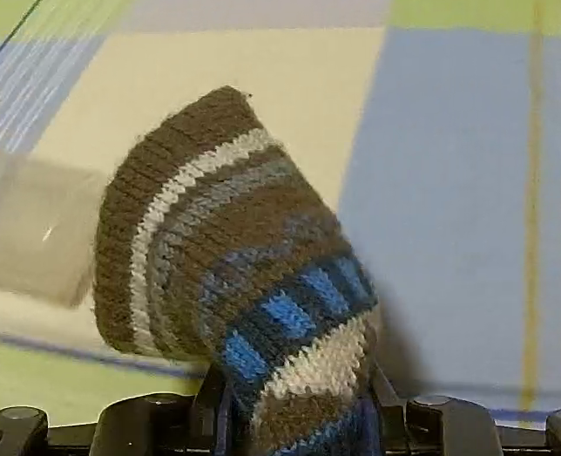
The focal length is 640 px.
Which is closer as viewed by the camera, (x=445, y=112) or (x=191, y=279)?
(x=191, y=279)

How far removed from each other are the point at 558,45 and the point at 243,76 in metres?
0.143

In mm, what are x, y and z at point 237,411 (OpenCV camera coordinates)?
(-8, 33, 113)

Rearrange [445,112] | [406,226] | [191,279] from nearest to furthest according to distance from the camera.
[191,279]
[406,226]
[445,112]

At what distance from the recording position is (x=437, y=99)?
0.257 m

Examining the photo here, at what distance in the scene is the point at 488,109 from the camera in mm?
249

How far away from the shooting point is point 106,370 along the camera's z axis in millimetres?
213

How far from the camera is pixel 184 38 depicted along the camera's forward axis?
1.026ft

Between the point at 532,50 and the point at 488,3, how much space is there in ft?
0.133

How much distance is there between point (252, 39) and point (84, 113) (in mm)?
87

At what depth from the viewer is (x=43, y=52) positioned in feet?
1.092

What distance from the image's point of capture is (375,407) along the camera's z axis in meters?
0.104

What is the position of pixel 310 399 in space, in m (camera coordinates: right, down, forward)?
(0.005, 0.030, 0.110)

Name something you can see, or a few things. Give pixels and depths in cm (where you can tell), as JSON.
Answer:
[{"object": "clear plastic box", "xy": [7, 222]}, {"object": "knitted pouch", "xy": [233, 241], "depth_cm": 12.5}]

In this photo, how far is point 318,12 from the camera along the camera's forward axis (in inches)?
12.05

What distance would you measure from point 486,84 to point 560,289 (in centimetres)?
10.0

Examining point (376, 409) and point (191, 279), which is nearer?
point (376, 409)

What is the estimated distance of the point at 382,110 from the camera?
260mm
